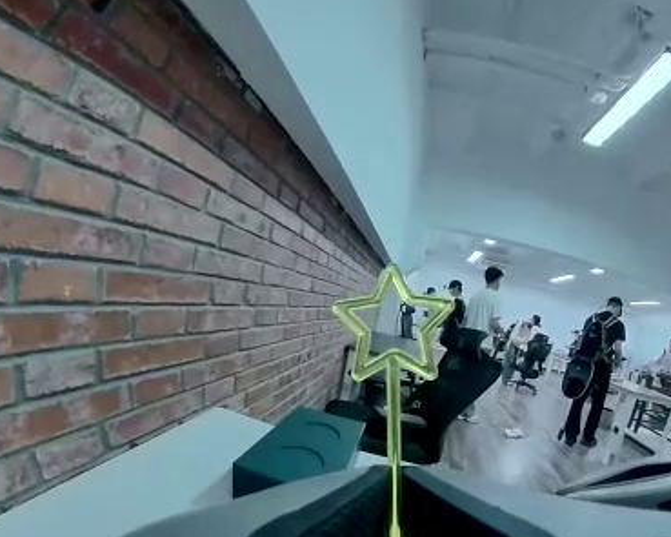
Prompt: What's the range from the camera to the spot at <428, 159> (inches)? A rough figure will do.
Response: 120

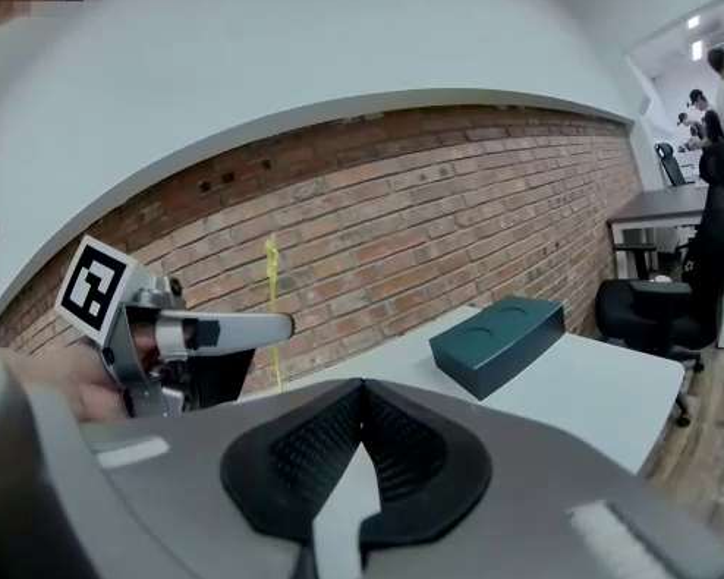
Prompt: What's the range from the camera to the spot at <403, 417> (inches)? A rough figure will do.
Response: 3

